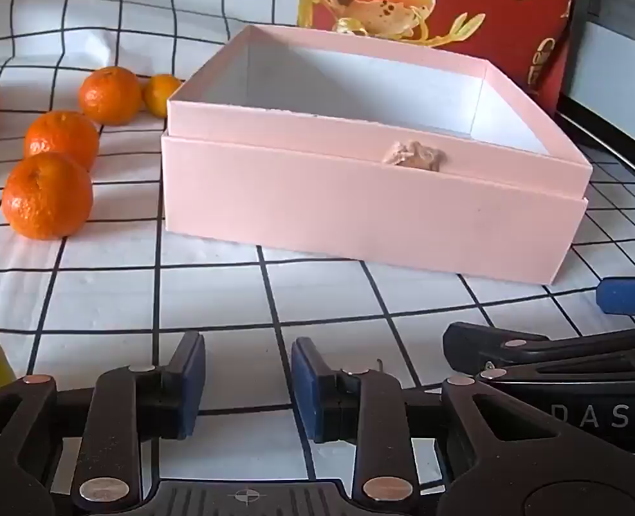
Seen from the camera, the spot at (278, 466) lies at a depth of 0.143 m.
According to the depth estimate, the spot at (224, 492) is 0.062 m from the camera.
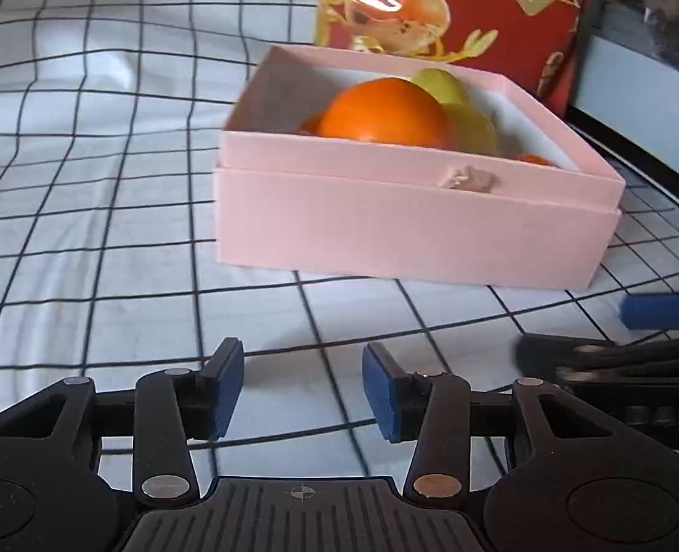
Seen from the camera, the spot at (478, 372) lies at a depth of 0.186 m.
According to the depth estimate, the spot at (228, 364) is 0.123 m from the camera.
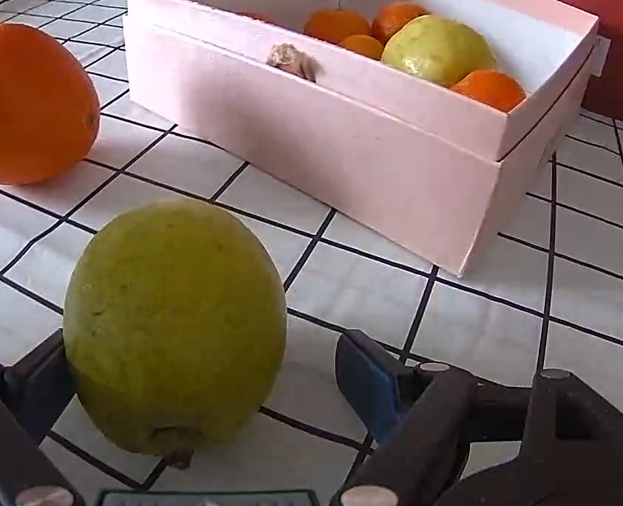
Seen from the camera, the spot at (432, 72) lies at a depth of 0.246 m.
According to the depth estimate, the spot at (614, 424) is 0.077 m from the camera.
